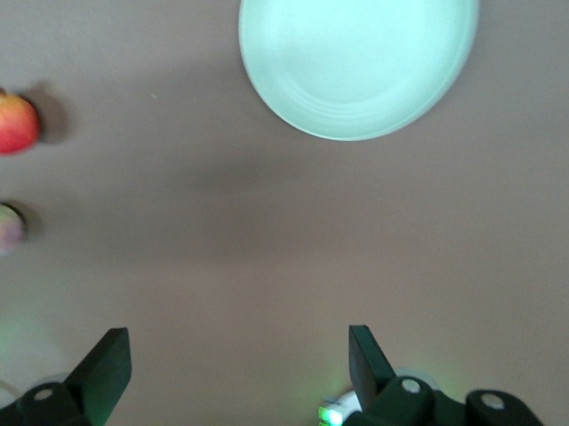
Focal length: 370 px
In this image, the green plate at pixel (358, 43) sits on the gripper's right.
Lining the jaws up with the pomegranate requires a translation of 30.5 cm to the left and 11.5 cm up.
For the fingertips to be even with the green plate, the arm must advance 24.0 cm.
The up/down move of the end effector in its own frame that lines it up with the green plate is 19.2 cm up.
